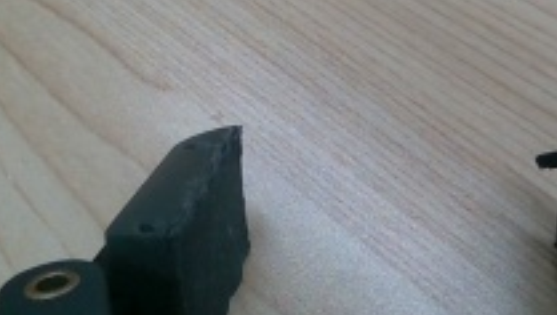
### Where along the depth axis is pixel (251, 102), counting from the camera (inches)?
That's 4.9 inches.

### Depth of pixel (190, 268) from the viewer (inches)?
Its depth is about 2.8 inches.

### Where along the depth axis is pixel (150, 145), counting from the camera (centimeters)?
The depth is 12.3 centimeters.

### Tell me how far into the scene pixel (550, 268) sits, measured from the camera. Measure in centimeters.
That's 10.0 centimeters.

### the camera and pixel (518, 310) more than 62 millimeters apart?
yep

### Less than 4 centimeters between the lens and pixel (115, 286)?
nope

